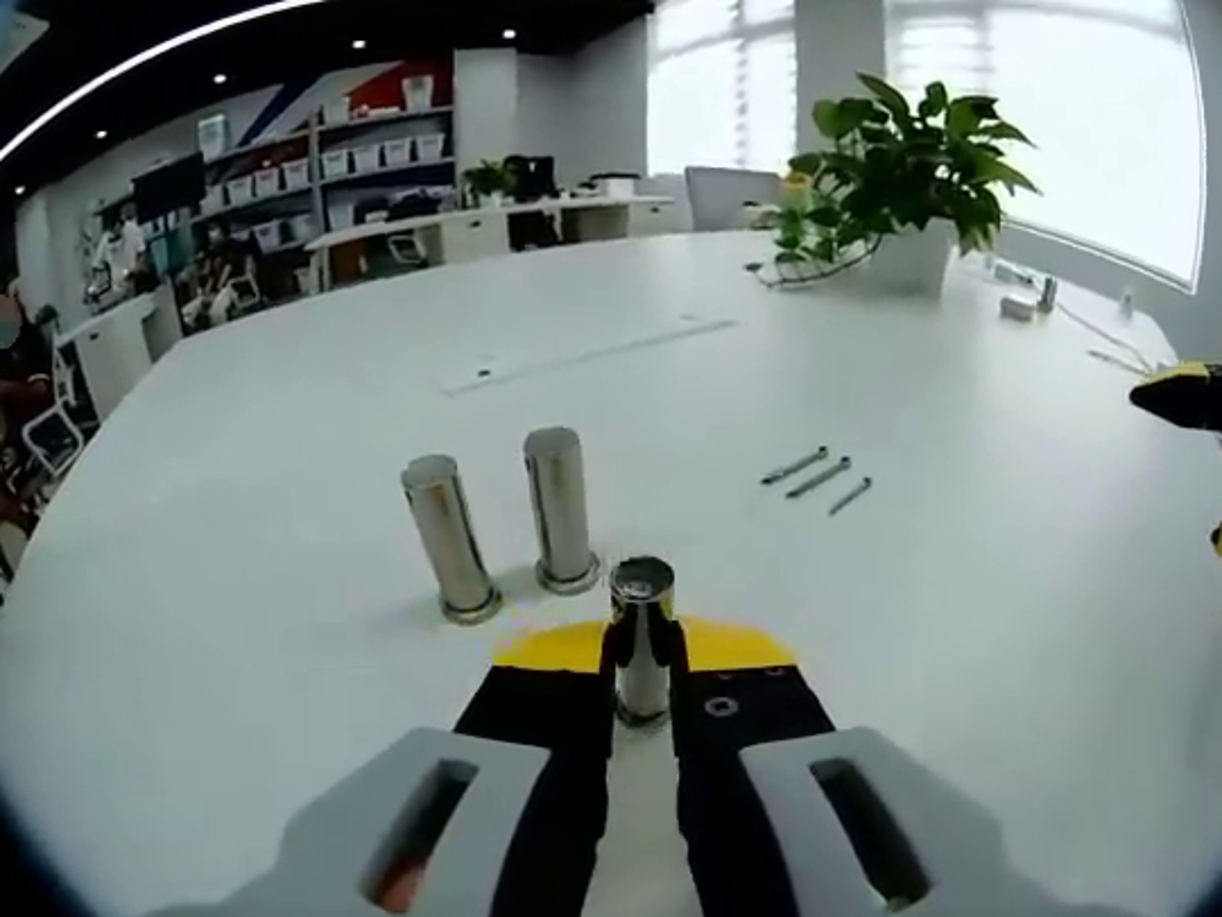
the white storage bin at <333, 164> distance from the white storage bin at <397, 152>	678 mm
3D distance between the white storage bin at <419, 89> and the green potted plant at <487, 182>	2321 mm
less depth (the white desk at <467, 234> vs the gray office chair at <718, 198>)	the gray office chair
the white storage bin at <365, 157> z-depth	3769 mm
